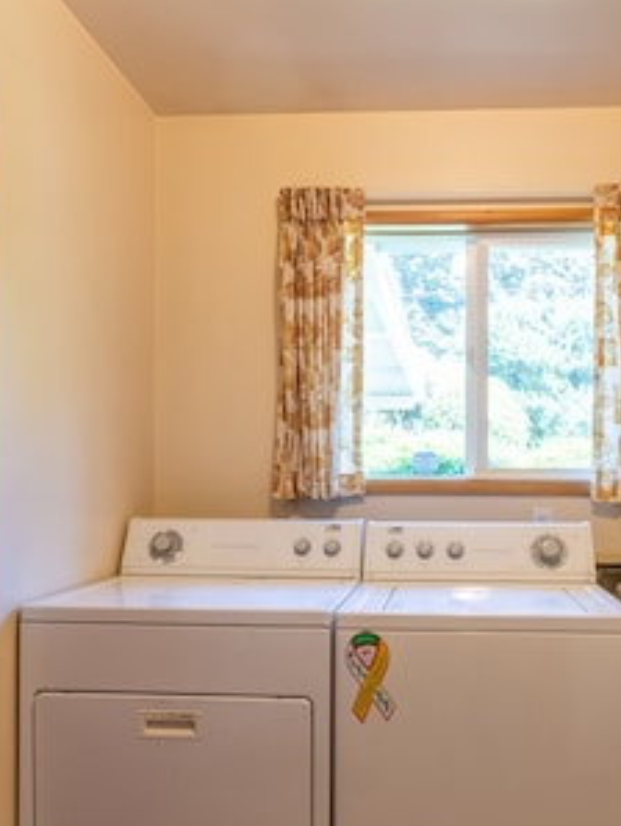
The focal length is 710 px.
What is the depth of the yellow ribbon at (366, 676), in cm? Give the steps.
Opposite edges: (356, 633), (365, 722)
True size ~ 19.7 cm
Size in pixels = sqrt((365 - 356)**2 + (722 - 633)**2) = 89 px
Depth = focal length * true size / size in pixels = 710 * 19.7 / 89 = 157.2 cm
